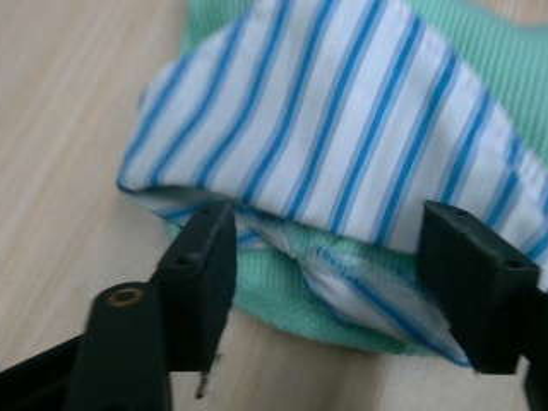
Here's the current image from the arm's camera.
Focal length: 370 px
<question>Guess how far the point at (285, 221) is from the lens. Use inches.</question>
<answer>4.1</answer>
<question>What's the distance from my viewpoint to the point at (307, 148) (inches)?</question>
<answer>4.5</answer>
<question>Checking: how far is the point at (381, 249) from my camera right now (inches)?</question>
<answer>4.0</answer>
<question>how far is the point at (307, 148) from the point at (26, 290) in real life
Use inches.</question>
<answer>4.5</answer>
